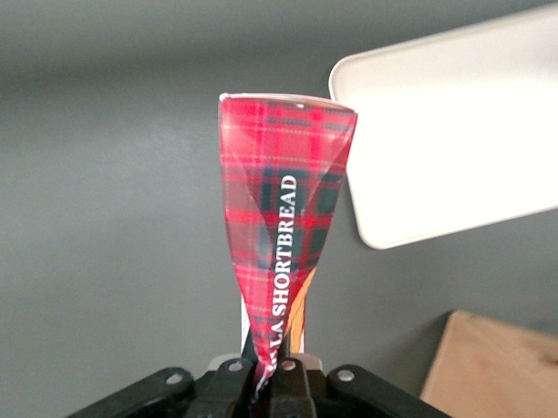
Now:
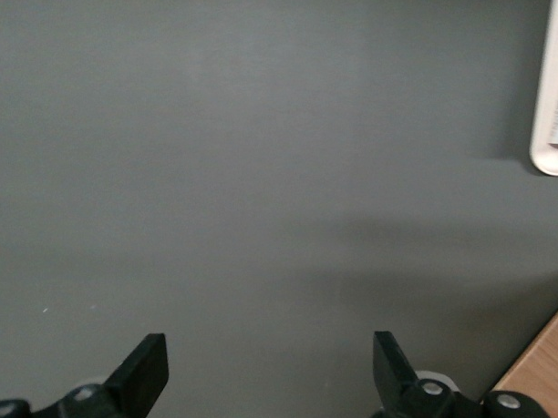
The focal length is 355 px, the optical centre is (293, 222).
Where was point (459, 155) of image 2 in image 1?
hidden
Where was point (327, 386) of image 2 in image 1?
out of view
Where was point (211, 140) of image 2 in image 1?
[81, 287]
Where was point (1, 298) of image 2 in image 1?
out of view
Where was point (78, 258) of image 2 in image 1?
out of view
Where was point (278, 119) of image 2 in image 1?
[136, 255]
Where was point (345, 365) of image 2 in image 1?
out of view
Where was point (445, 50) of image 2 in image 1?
hidden
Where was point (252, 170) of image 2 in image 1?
[125, 304]
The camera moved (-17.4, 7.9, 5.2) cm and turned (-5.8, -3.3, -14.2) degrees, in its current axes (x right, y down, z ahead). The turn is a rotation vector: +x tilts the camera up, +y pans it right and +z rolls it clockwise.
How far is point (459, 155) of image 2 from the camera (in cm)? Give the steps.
Same point in image 1: hidden, so can't triangulate
Depth by eye ≈ 45.6 cm
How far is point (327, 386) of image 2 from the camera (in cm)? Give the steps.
Same point in image 1: out of view, so can't triangulate
Depth by eye ≈ 55.6 cm
